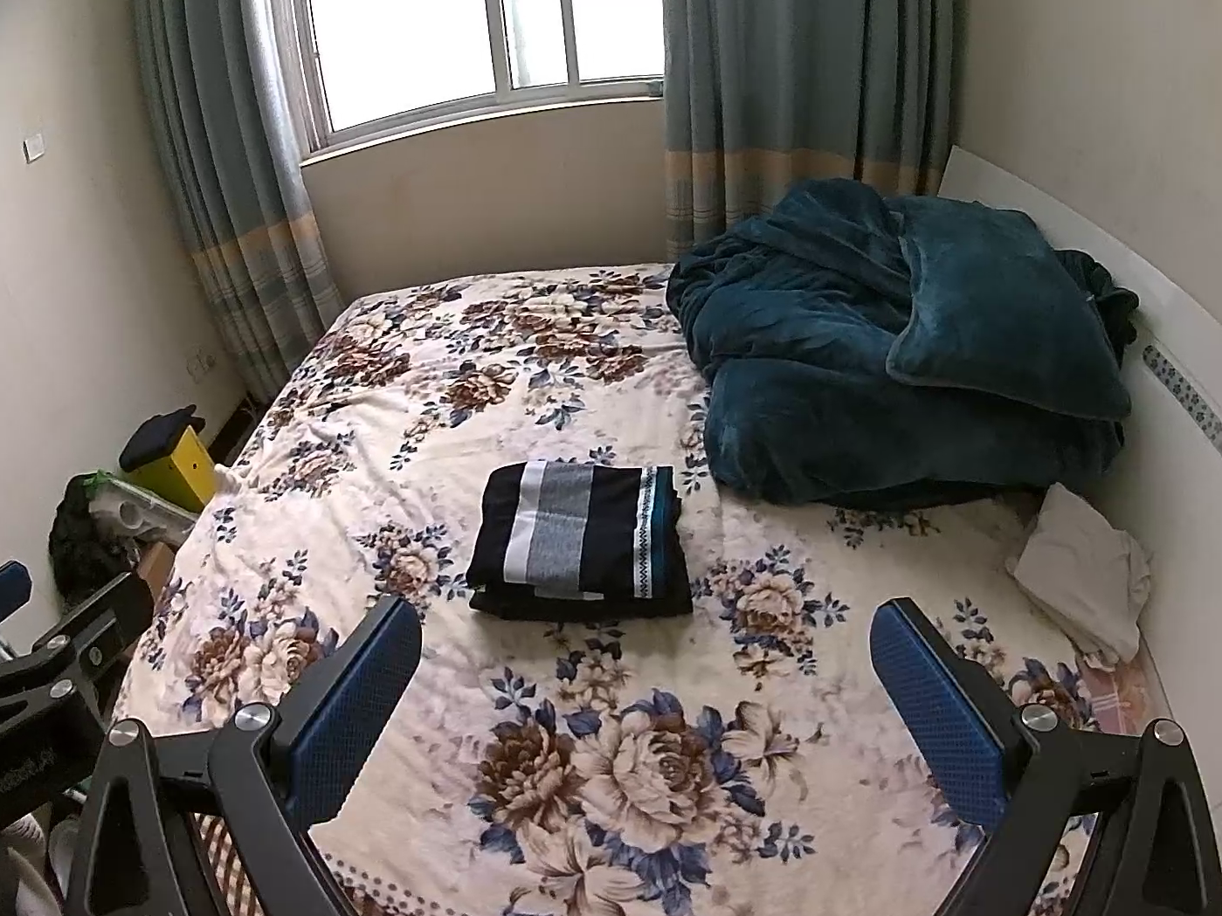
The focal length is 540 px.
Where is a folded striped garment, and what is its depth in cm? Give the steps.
Pixel: (580, 542)
Edges: (475, 544), (678, 536)
Size in pixels = √((678 - 475)² + (544 - 536)²) = 203 px
Physical size ≈ 27.8 cm
Distance = focal length × physical size / size in pixels = 540 × 27.8 / 203 = 74.0 cm
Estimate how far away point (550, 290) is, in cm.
137.1
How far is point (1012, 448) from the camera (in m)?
0.670
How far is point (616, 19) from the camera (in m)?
1.219
